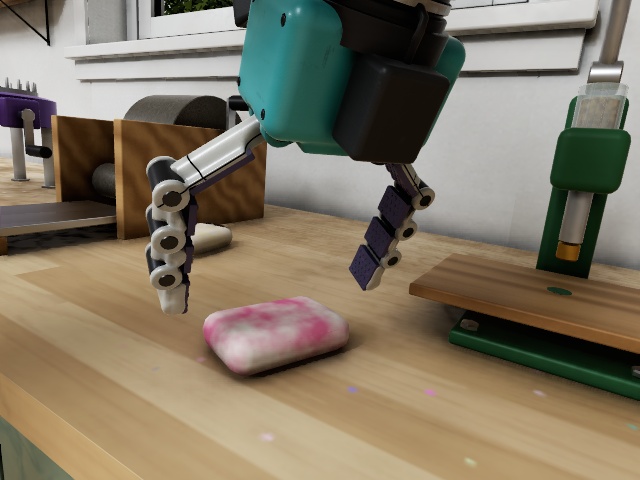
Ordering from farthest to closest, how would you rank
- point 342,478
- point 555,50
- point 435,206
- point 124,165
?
point 435,206 → point 555,50 → point 124,165 → point 342,478

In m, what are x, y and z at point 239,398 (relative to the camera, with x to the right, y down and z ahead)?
(-0.044, 0.086, 0.223)

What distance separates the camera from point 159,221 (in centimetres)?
18.6

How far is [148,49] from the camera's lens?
1011mm

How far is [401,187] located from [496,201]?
505 mm

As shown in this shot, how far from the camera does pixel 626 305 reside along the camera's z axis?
30.4 centimetres

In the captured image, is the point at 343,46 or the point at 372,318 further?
the point at 372,318

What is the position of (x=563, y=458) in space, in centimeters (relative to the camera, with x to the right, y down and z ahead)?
(11.8, 10.5, 19.7)

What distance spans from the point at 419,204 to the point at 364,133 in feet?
0.347

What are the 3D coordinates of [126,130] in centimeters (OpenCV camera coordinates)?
(-23.6, -13.3, 49.8)

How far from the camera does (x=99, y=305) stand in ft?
1.067

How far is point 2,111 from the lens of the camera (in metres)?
0.765

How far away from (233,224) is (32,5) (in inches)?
49.52

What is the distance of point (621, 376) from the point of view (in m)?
0.256

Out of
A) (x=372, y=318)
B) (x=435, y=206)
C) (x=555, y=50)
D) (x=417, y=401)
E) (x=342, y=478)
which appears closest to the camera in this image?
(x=342, y=478)

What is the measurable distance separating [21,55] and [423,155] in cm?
146.9

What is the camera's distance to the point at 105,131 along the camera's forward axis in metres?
0.623

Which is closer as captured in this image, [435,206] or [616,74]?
[616,74]

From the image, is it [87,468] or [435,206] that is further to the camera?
[435,206]

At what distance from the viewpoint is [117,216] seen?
0.522 metres

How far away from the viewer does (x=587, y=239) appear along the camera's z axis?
37.0 centimetres

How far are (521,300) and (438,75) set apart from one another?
0.209m

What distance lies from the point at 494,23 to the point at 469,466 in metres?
0.631
